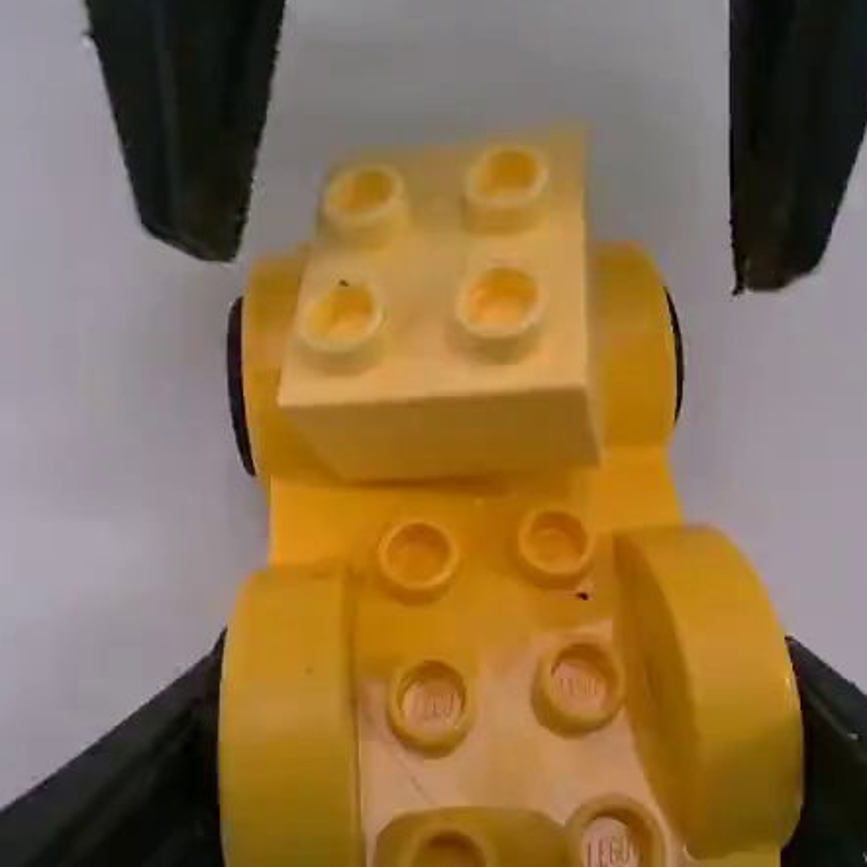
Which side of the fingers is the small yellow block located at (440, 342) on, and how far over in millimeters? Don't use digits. seven millimetres to the left
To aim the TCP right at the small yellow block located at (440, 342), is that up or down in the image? up
